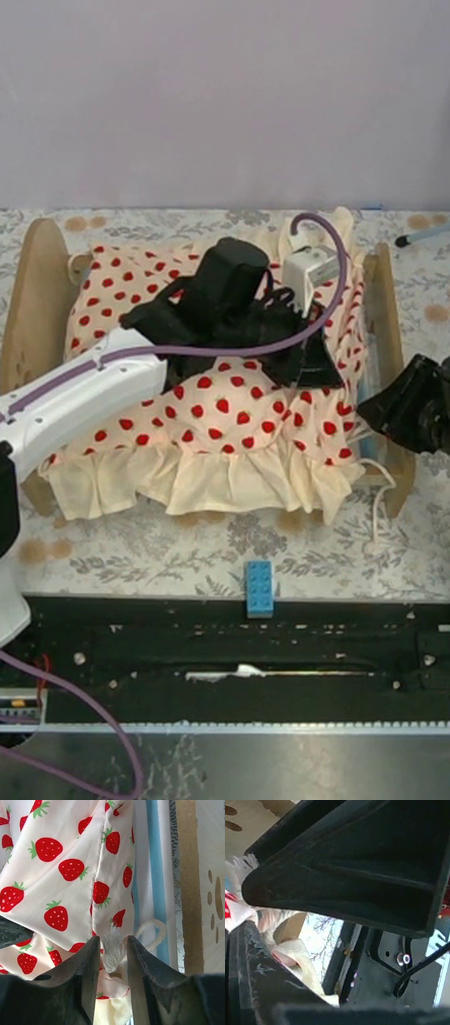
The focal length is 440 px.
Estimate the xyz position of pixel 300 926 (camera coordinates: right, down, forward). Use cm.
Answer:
(-2.3, 0.8, 26.9)

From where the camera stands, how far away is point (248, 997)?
79 mm

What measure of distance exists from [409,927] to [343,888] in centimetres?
3.0

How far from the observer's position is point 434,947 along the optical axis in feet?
1.781

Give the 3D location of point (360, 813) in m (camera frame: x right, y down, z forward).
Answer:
(0.008, -0.036, 0.161)

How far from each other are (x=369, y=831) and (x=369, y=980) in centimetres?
32.2

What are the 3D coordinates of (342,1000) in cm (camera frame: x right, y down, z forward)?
(0.2, 8.7, 45.5)

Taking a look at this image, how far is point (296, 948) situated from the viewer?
0.253 meters

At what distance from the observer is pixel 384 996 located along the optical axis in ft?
1.590

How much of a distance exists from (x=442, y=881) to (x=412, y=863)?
13mm

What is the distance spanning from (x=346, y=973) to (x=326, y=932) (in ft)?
0.173

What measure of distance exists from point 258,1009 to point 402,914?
0.392ft

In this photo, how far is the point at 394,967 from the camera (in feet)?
1.609

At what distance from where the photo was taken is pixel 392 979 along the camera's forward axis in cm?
49.5

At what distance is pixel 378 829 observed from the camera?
16.6cm

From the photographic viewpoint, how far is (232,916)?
0.424 ft

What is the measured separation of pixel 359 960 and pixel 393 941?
0.050 m

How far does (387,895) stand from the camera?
0.185m
